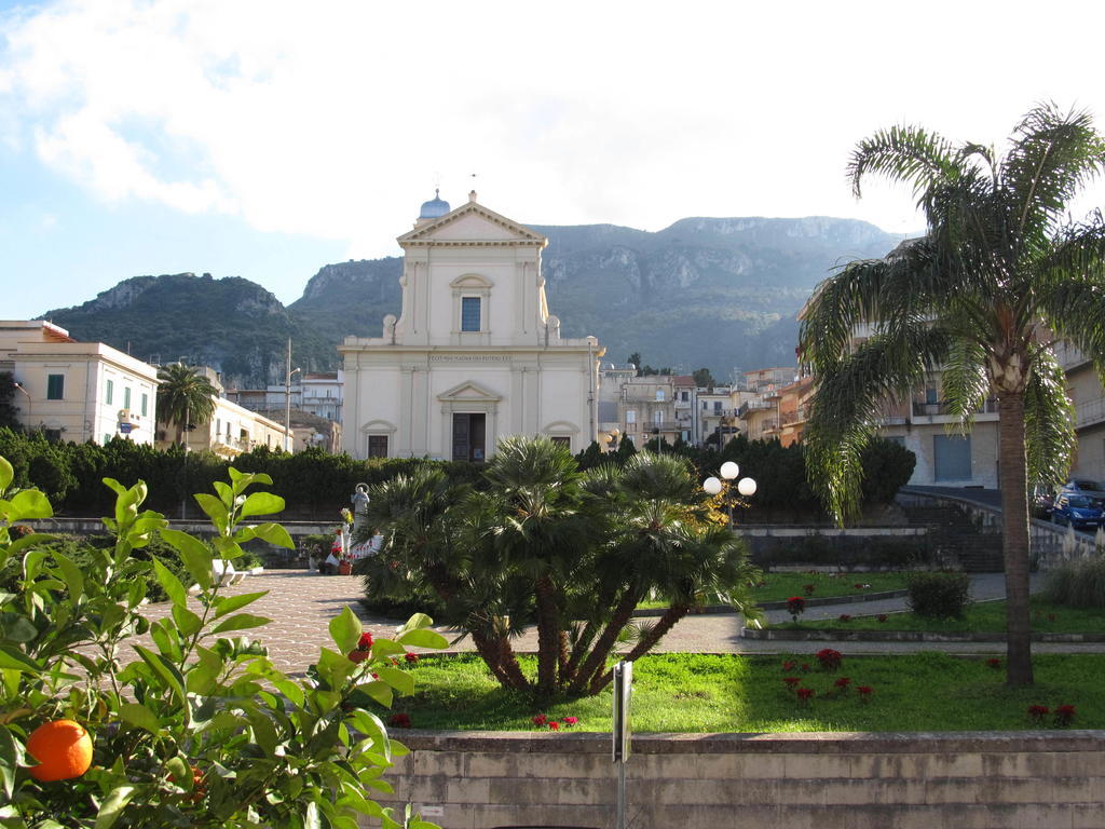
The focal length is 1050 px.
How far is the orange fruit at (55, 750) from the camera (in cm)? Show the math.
Opposite edges: (26, 750), (93, 750)
Actual size ≈ 16.0 cm
Size in pixels = 93 - 26 = 67 px
Distance from the camera = focal length × actual size / size in pixels = 1050 × 16.0 / 67 = 250.7 cm
